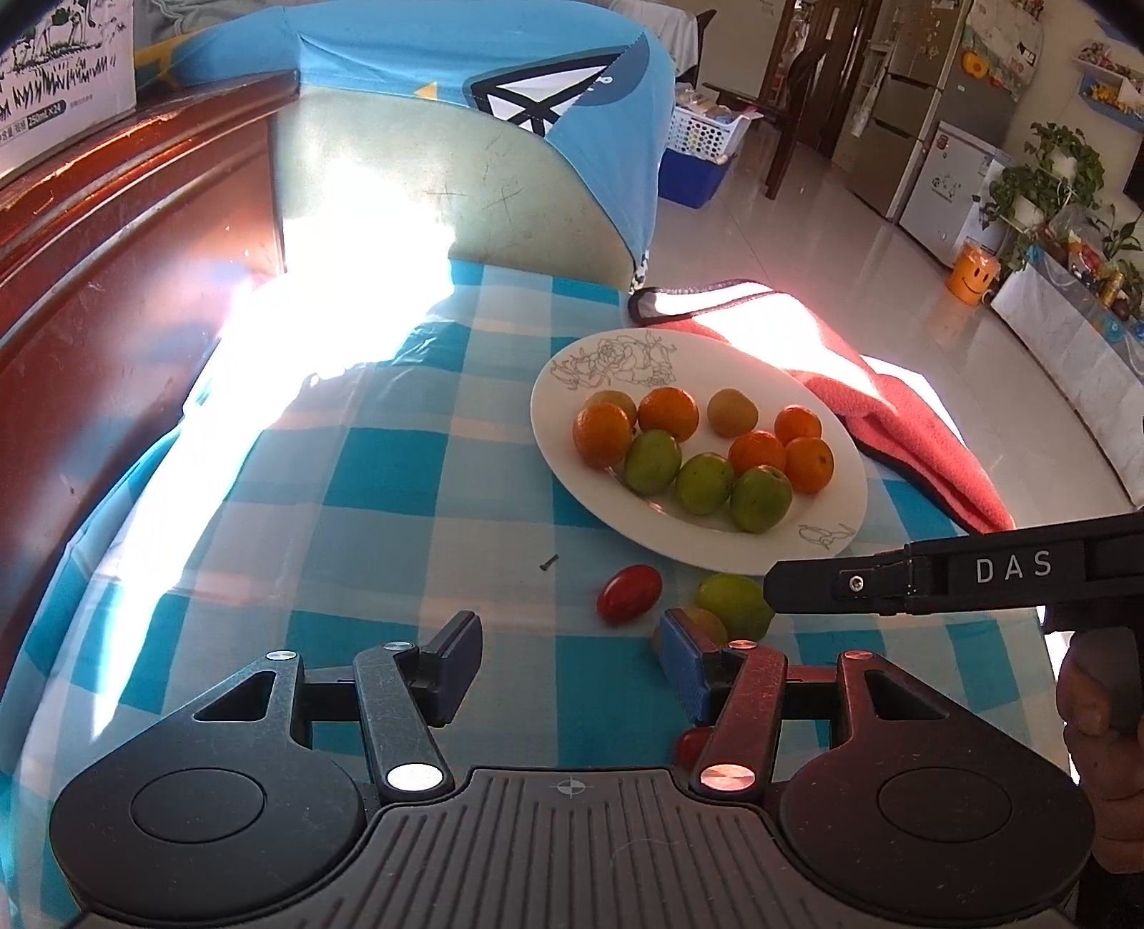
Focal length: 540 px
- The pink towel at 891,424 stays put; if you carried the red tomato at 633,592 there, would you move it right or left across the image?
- Right.
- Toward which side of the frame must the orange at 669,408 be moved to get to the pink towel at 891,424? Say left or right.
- Right.
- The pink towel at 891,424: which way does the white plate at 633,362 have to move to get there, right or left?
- Right.
